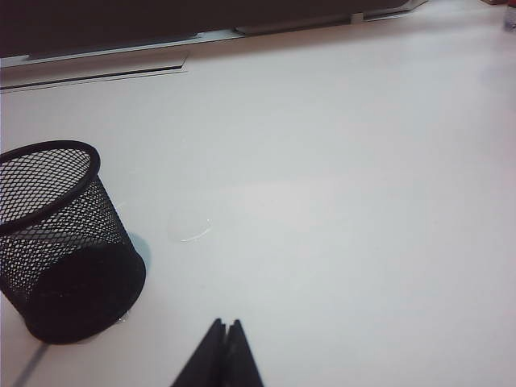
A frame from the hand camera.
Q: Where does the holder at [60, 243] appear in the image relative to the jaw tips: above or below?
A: The holder at [60, 243] appears above the jaw tips in the image.
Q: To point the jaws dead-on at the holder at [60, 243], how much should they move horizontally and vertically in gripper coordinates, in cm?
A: You'd move 10.7 centimeters left and 5.1 centimeters down.
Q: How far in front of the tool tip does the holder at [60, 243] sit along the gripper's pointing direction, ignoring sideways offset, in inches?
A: 3.8 inches forward.
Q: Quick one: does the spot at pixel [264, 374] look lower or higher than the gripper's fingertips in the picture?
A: In the picture, the spot at pixel [264, 374] appears lower than the gripper's fingertips.
